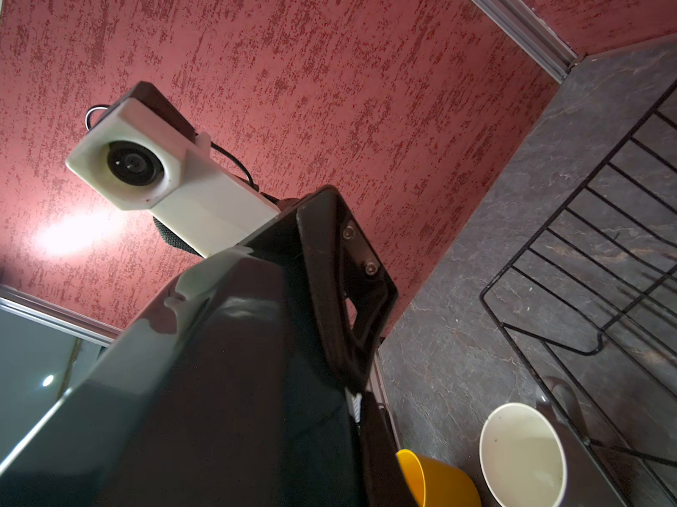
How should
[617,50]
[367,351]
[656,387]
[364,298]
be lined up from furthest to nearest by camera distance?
[617,50], [656,387], [364,298], [367,351]

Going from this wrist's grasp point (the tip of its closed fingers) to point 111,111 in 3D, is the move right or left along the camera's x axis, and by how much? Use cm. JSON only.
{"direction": "left", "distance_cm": 8.9}

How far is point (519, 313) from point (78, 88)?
868mm

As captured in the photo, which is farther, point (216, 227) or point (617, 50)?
point (617, 50)

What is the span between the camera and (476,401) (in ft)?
1.399

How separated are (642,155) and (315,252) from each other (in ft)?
1.595

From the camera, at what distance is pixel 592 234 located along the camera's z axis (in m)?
0.374

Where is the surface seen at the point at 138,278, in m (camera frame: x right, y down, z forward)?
(-0.483, 0.056, 0.699)

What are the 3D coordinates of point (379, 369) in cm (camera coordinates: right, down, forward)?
(9.9, 26.1, 69.0)

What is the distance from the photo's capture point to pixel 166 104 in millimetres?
129

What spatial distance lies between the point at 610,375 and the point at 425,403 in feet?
0.937

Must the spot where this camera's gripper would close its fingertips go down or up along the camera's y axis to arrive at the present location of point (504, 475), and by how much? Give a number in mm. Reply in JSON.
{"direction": "down", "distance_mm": 149}

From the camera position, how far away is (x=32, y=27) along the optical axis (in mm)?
510

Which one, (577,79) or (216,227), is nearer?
(216,227)

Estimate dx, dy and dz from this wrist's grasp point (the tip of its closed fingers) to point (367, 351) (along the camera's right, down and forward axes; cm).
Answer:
(0.9, -1.7, 0.3)

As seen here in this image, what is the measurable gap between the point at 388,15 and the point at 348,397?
0.659 metres

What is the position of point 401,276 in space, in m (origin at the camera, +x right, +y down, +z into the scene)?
(0.166, 0.055, 0.746)

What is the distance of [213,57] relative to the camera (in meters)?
0.544

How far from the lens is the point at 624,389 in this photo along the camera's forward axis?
283 millimetres

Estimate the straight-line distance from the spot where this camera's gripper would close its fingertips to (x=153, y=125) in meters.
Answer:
0.124

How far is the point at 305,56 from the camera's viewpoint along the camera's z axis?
0.553 meters

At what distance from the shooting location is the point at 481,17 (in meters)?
0.546

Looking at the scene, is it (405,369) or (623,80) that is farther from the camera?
(405,369)

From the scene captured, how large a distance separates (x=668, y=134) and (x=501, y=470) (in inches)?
16.68

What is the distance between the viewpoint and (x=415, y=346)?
0.606 meters

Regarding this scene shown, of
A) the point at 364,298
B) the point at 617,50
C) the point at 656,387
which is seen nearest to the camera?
the point at 364,298

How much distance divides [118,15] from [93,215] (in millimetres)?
375
